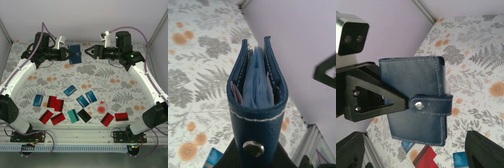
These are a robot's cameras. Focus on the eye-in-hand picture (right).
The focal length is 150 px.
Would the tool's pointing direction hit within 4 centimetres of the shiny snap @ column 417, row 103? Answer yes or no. yes
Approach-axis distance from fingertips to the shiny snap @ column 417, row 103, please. 7.0 centimetres
